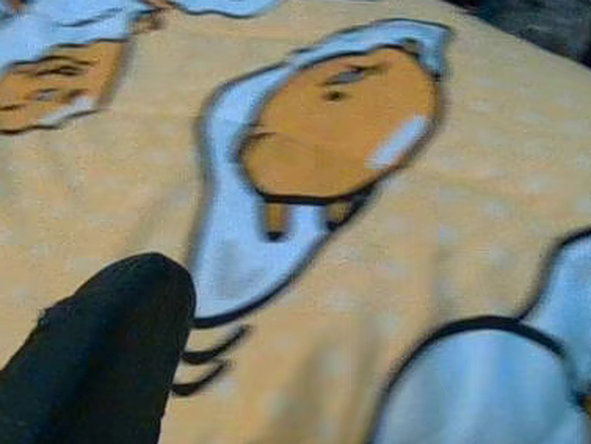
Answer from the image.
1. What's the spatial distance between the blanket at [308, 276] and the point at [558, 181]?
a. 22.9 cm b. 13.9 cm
b
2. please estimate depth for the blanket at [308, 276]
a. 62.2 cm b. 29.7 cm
b
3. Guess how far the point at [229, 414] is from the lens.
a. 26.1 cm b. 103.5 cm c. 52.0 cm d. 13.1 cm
a
